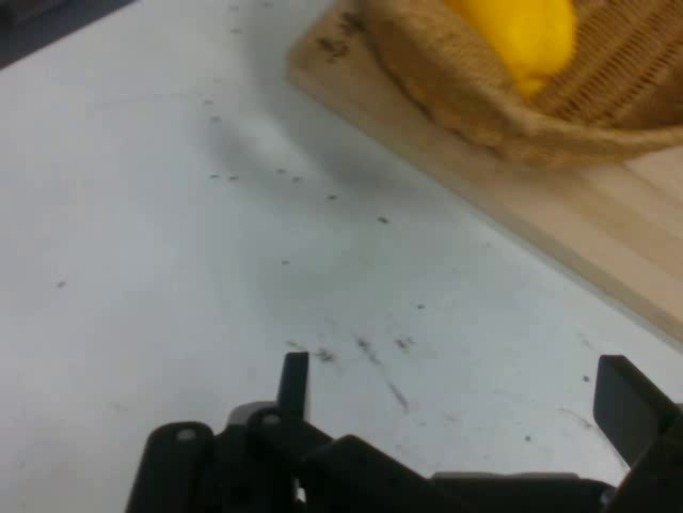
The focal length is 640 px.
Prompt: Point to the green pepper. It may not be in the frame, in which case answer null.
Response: null

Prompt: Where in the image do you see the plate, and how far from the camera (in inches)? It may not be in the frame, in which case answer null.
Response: null

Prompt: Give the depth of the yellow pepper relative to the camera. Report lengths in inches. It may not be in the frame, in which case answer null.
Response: roughly 13.5 in

